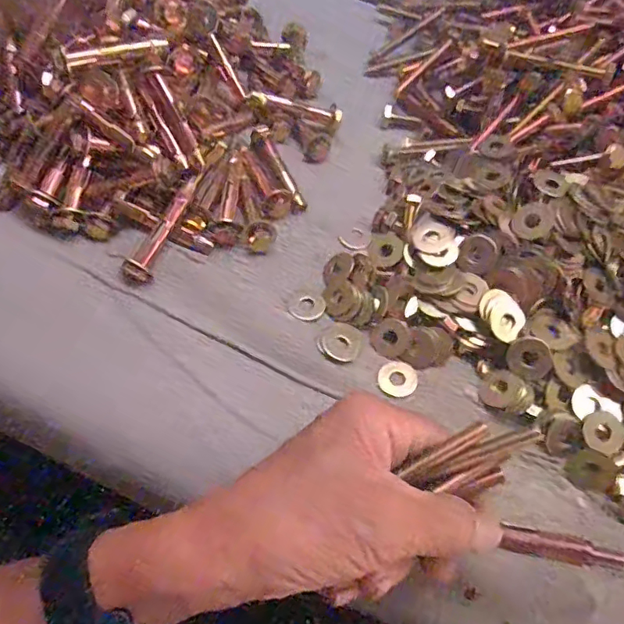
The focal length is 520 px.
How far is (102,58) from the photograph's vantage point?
28.8 centimetres

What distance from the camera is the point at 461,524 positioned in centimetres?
19.7

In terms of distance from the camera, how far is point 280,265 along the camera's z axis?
309 millimetres

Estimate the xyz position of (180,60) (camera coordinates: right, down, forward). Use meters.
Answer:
(-0.088, -0.168, 0.346)

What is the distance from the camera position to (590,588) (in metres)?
0.236

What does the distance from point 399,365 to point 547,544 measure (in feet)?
0.357

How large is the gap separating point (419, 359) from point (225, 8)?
290mm

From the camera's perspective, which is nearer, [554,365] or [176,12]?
[554,365]

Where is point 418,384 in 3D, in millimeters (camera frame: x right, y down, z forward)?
(56, 39, 278)

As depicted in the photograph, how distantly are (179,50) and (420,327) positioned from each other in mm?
244

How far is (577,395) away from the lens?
265 millimetres

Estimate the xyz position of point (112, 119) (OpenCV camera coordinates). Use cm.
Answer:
(-11.5, -11.0, 29.7)

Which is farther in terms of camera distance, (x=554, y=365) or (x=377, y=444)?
(x=554, y=365)

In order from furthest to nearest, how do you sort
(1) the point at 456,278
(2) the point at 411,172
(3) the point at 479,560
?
(2) the point at 411,172 → (1) the point at 456,278 → (3) the point at 479,560

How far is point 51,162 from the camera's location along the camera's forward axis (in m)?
0.296

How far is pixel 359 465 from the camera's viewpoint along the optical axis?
7.65 inches

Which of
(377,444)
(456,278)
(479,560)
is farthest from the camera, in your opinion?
(456,278)

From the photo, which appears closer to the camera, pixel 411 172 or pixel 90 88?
pixel 90 88

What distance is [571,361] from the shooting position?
26.8cm

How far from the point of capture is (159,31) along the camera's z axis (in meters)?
0.340

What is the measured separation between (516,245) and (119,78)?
0.789 ft

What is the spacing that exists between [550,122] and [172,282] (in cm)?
24.6

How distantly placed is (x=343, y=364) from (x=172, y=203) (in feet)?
0.439
